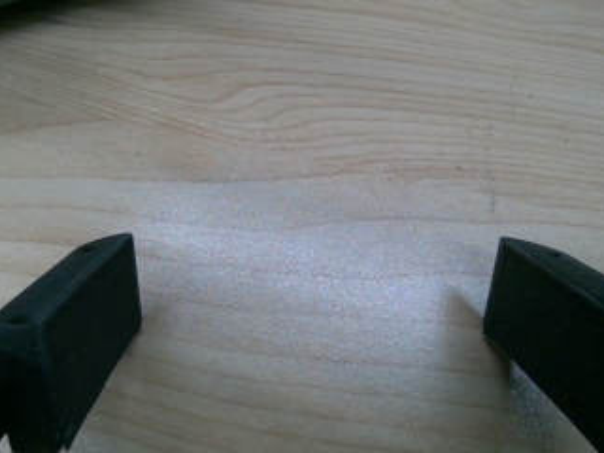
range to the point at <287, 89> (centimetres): 14.3
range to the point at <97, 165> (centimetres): 12.3
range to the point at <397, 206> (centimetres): 12.2
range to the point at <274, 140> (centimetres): 13.1
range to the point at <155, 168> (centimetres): 12.3
